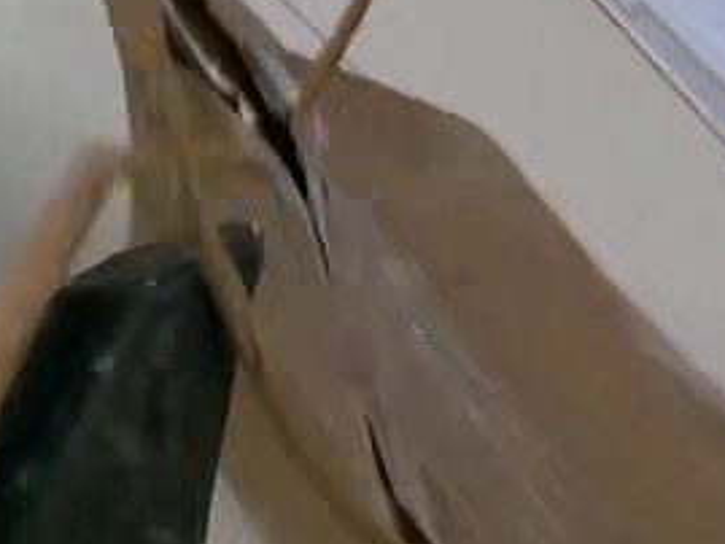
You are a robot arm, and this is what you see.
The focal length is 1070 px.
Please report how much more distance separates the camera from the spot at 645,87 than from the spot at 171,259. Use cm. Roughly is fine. 30
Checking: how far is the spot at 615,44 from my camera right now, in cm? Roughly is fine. 40
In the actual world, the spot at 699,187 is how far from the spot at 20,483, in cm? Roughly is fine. 32
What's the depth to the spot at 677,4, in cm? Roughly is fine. 37
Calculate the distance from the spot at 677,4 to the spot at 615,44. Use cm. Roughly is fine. 4
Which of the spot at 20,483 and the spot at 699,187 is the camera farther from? spot at 699,187
